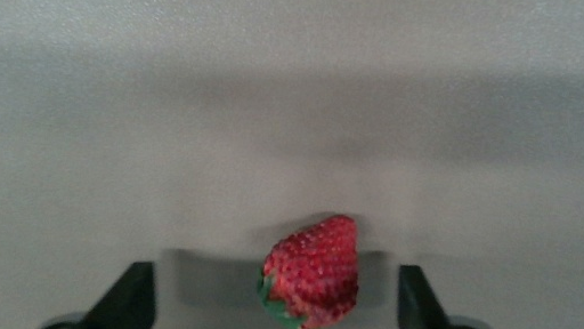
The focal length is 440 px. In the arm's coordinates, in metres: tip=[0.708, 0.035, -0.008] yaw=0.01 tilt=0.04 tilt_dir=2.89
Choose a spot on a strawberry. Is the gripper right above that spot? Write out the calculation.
Strawberry: pixel (310, 273)
Going straight down, the gripper lands at: (280, 276)
Error right in the picture ≈ 0.012 m
Error up in the picture ≈ 0.016 m
Picture right, in the arm's axes = (cos(yaw), sin(yaw)) = (cos(0.01), sin(0.01)) = (1.000, 0.010)
Picture up, in the arm's axes = (-sin(yaw), cos(yaw)) = (-0.010, 1.000)
Move = error right × picture right + error up × picture up = 0.012 × (1.000, 0.010) + 0.016 × (-0.010, 1.000) = (0.012, 0.016) m
Goal = tip + move = (0.708, 0.035) + (0.012, 0.016) = (0.720, 0.051) m
Distance to move = √(0.012² + 0.016²) = 0.02000 m
Lined up (within 0.02 m)? 0.02000 ≥ 0.02, so no
